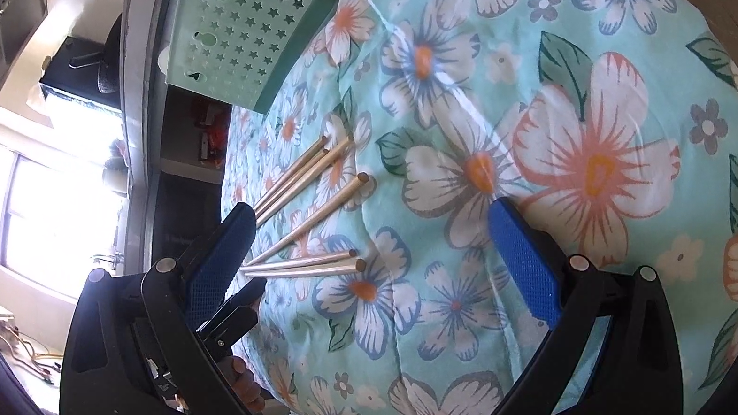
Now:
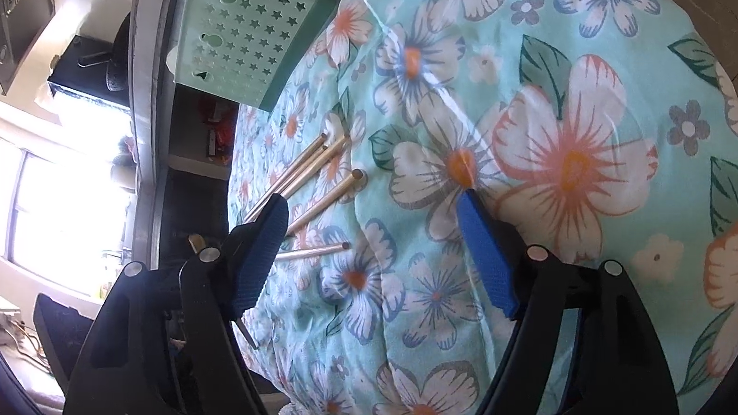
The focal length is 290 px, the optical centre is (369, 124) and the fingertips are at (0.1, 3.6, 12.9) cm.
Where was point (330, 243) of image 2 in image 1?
[335, 251]
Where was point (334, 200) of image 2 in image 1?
[338, 206]
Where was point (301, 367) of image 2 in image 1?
[302, 381]
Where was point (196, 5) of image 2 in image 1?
[189, 2]
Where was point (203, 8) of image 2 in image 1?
[196, 5]
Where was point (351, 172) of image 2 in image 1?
[356, 177]
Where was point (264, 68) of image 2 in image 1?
[259, 69]
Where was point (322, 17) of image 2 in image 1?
[320, 15]
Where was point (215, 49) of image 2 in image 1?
[209, 48]
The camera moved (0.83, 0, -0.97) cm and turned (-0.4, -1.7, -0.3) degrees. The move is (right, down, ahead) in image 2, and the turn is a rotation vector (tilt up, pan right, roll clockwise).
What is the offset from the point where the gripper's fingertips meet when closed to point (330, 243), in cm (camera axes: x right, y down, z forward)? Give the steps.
In image 1: (335, 251)
Lens distortion: small
Corrected for the turn = (335, 251) rotated by (0.4, 1.7, 0.3) degrees = (343, 248)
Shift in x = 343 − 330 = 13 px
Pixels from centre = 343 − 369 = -26 px
Depth = (focal length × move right − pixels from centre × move ahead) ÷ shift = (290 × 0.83 − (-26) × (-0.97)) ÷ 13 = (240.7 − 25.22) ÷ 13 = 215.48 ÷ 13 = 16.6 cm
Right of the camera ≈ -2.4 cm
Down from the camera ≈ 7.3 cm
Offset = (right, down, depth) − fingertips = (-2.4, 7.3, 16.6) − (0.1, 3.6, 12.9) = (-2.5, 3.7, 3.7) cm
Between the fingers? no
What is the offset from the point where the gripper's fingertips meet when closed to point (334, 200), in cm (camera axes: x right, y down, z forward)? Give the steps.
In image 1: (338, 206)
Lens distortion: small
Corrected for the turn = (338, 206) rotated by (0.4, 1.7, 0.3) degrees = (346, 203)
Shift in x = 346 − 334 = 12 px
Pixels from centre = 346 − 369 = -23 px
Depth = (focal length × move right − pixels from centre × move ahead) ÷ shift = (290 × 0.83 − (-23) × (-0.97)) ÷ 12 = (240.7 − 22.31) ÷ 12 = 218.39 ÷ 12 = 18.2 cm
Right of the camera ≈ -2.3 cm
Down from the camera ≈ 4.9 cm
Offset = (right, down, depth) − fingertips = (-2.3, 4.9, 18.2) − (0.1, 3.6, 12.9) = (-2.4, 1.3, 5.3) cm
Between the fingers? no
